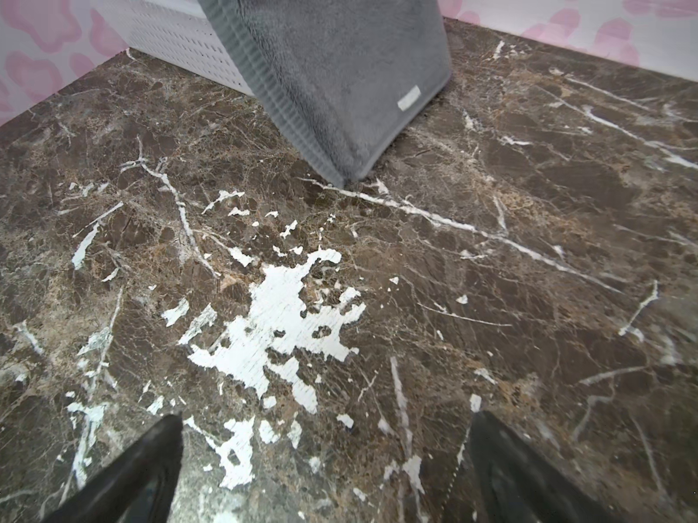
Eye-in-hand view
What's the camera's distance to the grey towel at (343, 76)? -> Roughly 25.3 centimetres
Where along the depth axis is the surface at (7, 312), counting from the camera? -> Roughly 23.6 centimetres
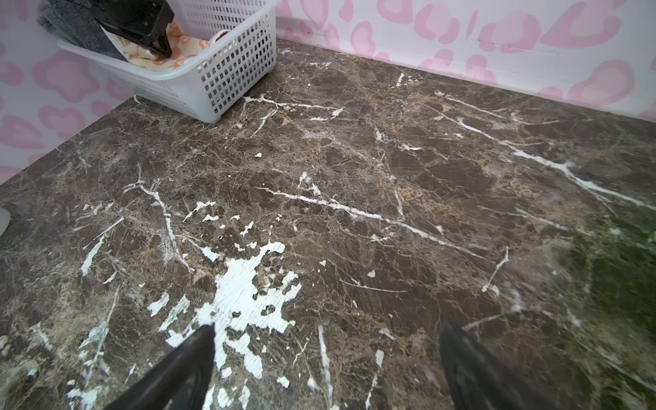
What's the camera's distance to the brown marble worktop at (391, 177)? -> Roughly 29.6 centimetres
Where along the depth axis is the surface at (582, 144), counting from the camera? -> Roughly 28.5 centimetres
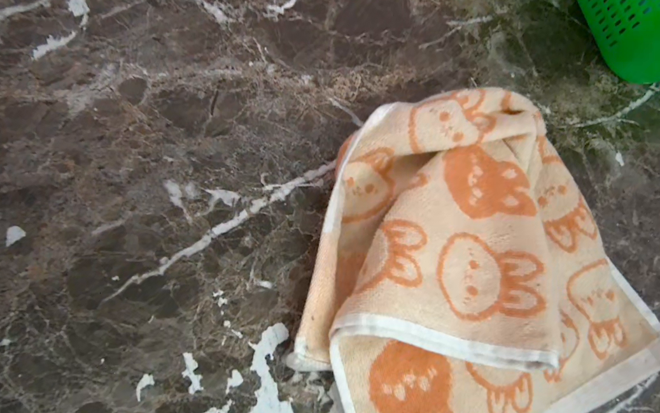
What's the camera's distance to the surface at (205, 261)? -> Roughly 24.6 centimetres
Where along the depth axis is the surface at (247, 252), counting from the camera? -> Roughly 25.5 centimetres
